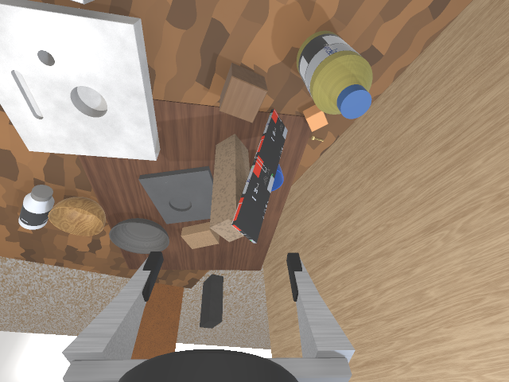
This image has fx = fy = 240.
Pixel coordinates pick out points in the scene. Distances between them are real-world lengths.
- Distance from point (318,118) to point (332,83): 4.9 inches
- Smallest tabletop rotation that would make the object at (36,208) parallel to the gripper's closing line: 52°
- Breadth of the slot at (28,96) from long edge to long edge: 0.5 inches
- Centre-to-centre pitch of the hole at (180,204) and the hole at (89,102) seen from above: 9.6 inches
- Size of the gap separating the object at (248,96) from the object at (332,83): 1.9 inches
